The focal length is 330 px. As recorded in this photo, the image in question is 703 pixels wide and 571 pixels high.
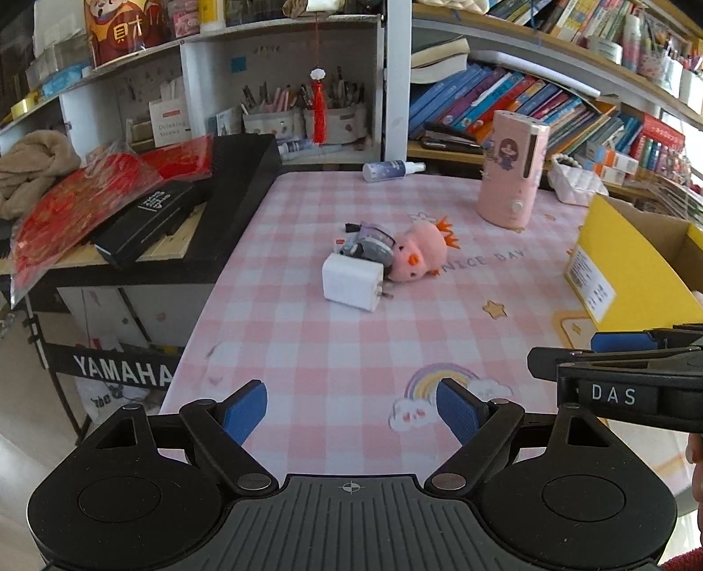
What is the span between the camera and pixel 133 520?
39 millimetres

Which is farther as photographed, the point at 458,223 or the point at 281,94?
the point at 281,94

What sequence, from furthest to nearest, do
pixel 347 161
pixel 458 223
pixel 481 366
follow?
1. pixel 347 161
2. pixel 458 223
3. pixel 481 366

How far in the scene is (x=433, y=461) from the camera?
7.97 inches

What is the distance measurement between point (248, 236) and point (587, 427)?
1.402 feet

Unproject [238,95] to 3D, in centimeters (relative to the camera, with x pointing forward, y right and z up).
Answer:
(75.1, -30.0, 51.3)

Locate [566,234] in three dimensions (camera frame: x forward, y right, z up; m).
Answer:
(0.453, 0.347, 0.088)

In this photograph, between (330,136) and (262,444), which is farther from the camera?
(330,136)

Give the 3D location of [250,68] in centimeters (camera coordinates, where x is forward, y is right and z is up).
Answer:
(71.7, -26.5, 58.0)

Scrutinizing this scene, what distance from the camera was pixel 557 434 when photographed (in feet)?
0.222

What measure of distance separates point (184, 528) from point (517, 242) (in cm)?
47.4

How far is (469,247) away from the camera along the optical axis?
0.407 metres

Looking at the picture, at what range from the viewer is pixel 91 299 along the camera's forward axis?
35.66 inches

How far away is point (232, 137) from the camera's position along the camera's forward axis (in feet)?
1.910

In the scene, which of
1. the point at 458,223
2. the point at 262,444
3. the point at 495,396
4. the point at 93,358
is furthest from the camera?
the point at 93,358

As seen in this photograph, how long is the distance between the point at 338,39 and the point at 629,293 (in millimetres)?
806

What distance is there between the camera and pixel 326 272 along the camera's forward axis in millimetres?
306

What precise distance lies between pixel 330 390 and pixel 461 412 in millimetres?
154

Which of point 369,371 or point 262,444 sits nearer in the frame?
point 262,444

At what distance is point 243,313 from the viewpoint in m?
0.317

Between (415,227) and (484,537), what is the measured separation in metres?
0.324

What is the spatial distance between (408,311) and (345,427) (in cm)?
13.5

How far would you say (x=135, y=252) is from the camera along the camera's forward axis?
36.5 centimetres
